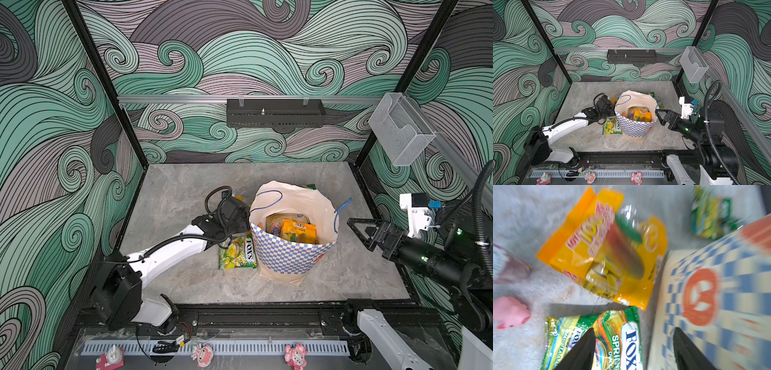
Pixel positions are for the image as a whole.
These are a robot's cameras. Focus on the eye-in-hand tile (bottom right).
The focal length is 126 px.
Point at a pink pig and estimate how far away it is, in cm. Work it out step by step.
Location: (508, 312)
Endpoints: (499, 297), (516, 326)
Apparent size = √((516 − 499)² + (326 − 297)²) = 34 px
Actual size ≈ 4.1 cm
Distance from the camera = focal length × actual size / apparent size = 126 × 4.1 / 34 = 15.2 cm
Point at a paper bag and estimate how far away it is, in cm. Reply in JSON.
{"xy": [748, 281], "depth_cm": 8.1}
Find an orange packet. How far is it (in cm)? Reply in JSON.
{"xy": [605, 254], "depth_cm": 16.8}
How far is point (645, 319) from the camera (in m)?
0.248
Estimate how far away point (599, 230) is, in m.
0.171
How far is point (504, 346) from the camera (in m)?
0.170
